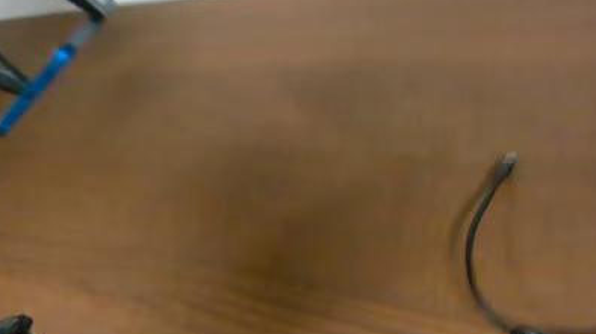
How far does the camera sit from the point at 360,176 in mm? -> 406 millimetres
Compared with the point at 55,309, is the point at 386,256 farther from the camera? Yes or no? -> No
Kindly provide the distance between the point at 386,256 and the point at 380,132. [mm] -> 118 millimetres
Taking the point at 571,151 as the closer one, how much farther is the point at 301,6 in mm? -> 214 millimetres
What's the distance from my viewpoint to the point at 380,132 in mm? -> 428 millimetres
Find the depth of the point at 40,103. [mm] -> 633 millimetres
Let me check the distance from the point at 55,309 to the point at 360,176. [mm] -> 290 millimetres
